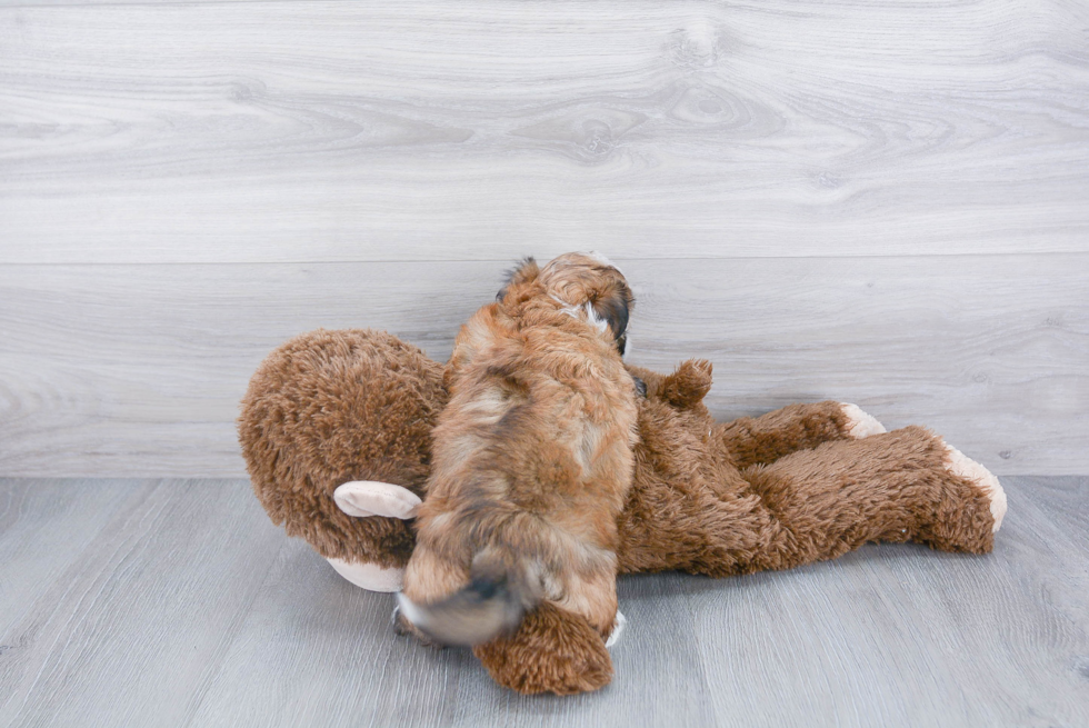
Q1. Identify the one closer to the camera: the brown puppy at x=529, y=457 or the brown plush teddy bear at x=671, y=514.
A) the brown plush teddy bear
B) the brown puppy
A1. B

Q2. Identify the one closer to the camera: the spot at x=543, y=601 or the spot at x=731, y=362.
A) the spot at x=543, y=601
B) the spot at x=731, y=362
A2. A

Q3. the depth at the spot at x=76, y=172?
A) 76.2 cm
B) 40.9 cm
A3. A

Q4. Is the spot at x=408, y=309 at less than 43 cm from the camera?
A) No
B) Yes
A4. A

